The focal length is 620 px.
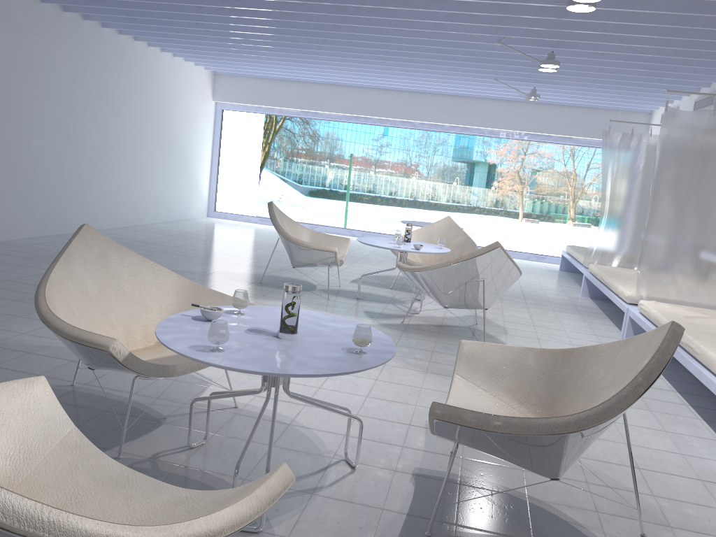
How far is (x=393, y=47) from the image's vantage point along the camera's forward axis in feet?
22.3

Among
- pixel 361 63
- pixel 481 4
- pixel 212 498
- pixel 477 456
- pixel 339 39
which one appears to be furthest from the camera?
pixel 361 63

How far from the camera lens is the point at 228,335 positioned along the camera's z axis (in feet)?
6.21

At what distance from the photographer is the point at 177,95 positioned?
9.42 metres

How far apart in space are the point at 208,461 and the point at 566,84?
7.01m

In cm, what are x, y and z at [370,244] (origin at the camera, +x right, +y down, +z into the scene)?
(11, -20, 513)

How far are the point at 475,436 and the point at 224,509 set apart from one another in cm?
92

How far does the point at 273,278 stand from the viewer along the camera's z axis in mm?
6005

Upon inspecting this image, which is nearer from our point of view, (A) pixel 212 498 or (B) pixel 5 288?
(A) pixel 212 498

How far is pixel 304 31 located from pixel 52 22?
2691 millimetres

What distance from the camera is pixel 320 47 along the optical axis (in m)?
7.29

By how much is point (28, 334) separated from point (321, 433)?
1943mm

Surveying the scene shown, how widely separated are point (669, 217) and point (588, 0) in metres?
1.95

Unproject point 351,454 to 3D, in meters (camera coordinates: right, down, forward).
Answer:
(-0.03, 0.75, 2.50)

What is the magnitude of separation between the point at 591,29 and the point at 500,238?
677 cm

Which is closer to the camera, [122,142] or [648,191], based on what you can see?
[648,191]

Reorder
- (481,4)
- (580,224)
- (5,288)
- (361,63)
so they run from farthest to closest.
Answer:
(580,224) > (361,63) > (481,4) > (5,288)

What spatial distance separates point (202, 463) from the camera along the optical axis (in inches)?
90.0

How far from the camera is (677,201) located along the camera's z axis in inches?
186

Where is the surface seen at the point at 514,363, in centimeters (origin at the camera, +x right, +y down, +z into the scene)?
(64, 39, 254)

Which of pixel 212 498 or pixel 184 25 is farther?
pixel 184 25

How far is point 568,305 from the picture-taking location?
6.41 metres

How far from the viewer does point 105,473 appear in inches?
61.8
